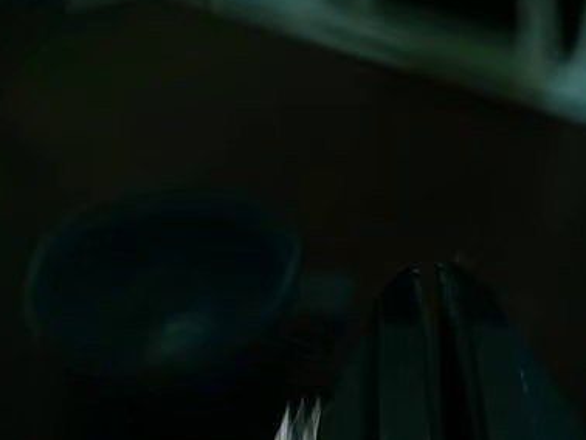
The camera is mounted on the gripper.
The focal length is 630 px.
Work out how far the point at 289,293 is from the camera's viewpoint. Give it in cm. 19.9 centimeters.
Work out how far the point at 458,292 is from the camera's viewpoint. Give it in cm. 8.8 centimeters.
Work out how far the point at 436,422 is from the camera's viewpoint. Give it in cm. 7.1 centimeters.
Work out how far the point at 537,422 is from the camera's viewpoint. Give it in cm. 6.9 centimeters.
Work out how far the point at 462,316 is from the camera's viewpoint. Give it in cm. 8.3 centimeters.
